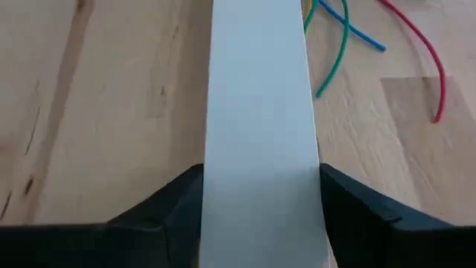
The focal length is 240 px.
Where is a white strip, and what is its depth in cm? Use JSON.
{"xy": [263, 231], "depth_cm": 9.2}
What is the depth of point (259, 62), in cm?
11.6
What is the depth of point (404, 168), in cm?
13.3
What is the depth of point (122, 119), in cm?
13.5
